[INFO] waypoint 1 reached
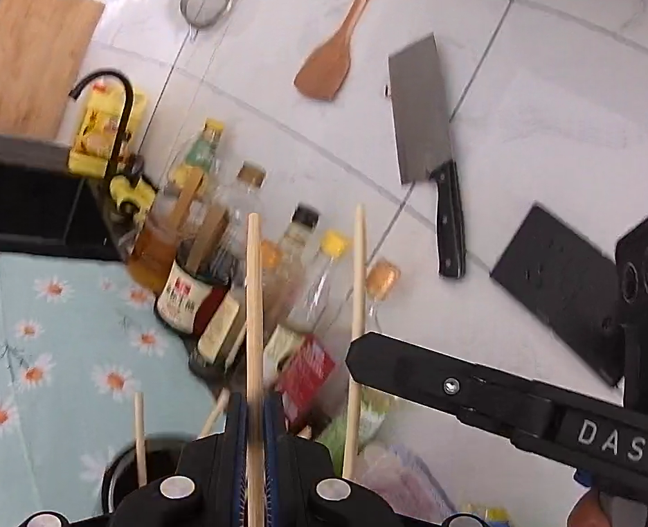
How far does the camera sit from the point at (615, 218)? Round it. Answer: 0.33 meters
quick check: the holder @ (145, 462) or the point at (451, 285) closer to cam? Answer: the holder @ (145, 462)
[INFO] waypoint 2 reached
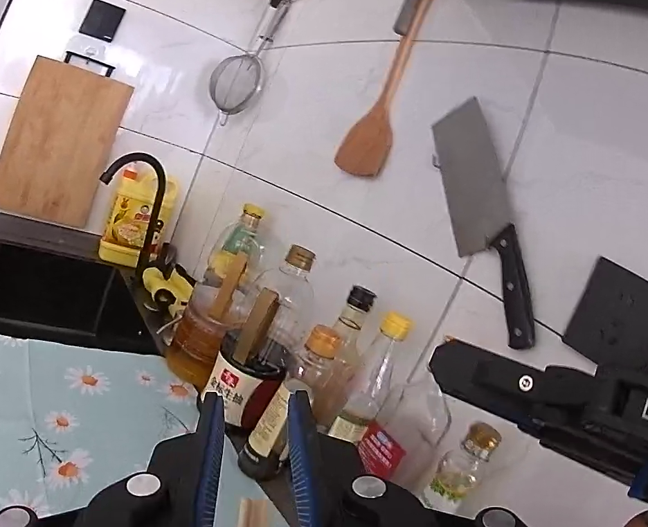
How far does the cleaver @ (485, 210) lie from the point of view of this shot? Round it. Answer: 0.45 meters
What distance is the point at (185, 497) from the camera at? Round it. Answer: 0.07 meters
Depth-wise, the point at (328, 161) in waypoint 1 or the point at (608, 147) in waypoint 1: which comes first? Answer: the point at (608, 147) in waypoint 1
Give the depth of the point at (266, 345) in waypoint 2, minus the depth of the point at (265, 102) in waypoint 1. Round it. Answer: -0.16 meters
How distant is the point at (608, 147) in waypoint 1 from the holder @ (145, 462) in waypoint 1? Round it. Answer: 0.46 meters
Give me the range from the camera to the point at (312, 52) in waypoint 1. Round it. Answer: 0.61 meters
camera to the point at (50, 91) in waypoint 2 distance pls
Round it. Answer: 0.75 meters
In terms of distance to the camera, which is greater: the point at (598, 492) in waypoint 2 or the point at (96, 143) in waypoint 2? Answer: the point at (96, 143) in waypoint 2
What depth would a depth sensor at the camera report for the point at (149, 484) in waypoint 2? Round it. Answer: 0.07 meters
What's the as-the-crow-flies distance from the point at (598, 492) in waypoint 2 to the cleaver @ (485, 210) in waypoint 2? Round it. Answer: 0.31 meters
